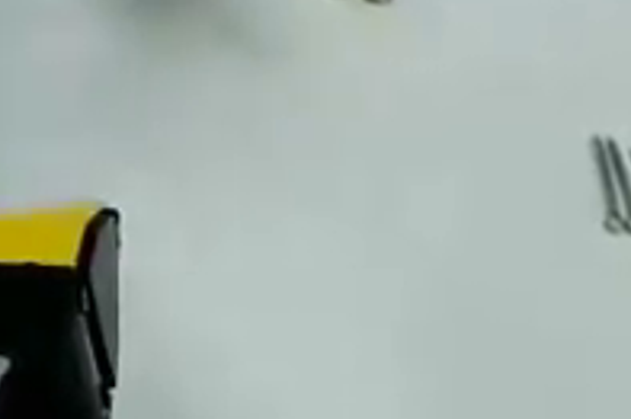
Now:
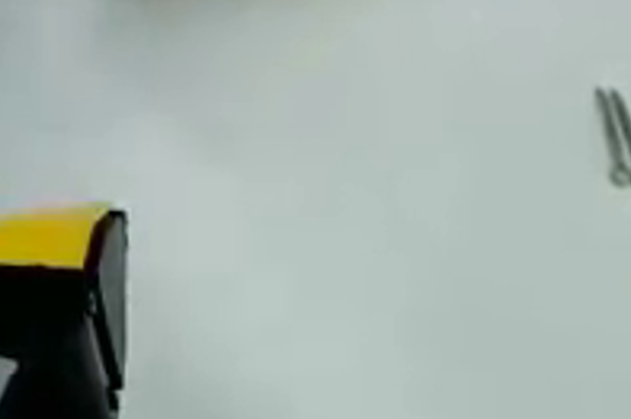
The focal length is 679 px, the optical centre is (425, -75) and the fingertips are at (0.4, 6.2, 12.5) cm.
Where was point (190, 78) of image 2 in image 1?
[190, 103]
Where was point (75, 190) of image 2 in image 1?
[71, 192]
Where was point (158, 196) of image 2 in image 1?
[153, 212]
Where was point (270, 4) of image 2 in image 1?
[272, 34]
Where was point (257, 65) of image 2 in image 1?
[259, 94]
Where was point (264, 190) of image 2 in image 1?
[262, 216]
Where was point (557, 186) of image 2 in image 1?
[552, 230]
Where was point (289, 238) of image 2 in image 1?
[286, 264]
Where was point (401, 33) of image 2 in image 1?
[400, 71]
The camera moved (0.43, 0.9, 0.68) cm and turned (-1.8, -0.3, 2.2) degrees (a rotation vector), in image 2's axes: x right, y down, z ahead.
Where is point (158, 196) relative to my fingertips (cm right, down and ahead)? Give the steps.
Same point in image 1: (153, 212)
Lens distortion: too large to triangulate
Depth by eye ~ 23.7 cm
Right of the camera ~ -10.5 cm
Down from the camera ~ 10.7 cm
Offset = (right, down, depth) - fingertips = (-10.5, 10.7, 23.7) - (0.4, 6.2, 12.5) = (-10.9, 4.5, 11.2) cm
Is that point where the fingertips would close? no
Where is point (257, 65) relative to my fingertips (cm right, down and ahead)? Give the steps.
Same point in image 1: (259, 94)
Lens distortion: small
With the camera's turn undone = (259, 94) rotated by (1.8, 0.3, -2.2) degrees = (270, 77)
Parallax in x = 270 - 257 = 13 px
Pixels from centre = 270 - 425 = -155 px
Depth = (focal length * move right - pixels from centre * move ahead) / parallax = (679 * 0.43 - (-155) * 0.68) / 13 = (291.97 - (-105.4)) / 13 = 397.37 / 13 = 30.6 cm
Right of the camera ~ -7.8 cm
Down from the camera ~ 6.5 cm
Offset = (right, down, depth) - fingertips = (-7.8, 6.5, 30.6) - (0.4, 6.2, 12.5) = (-8.2, 0.3, 18.1) cm
Is that point where the fingertips would close? no
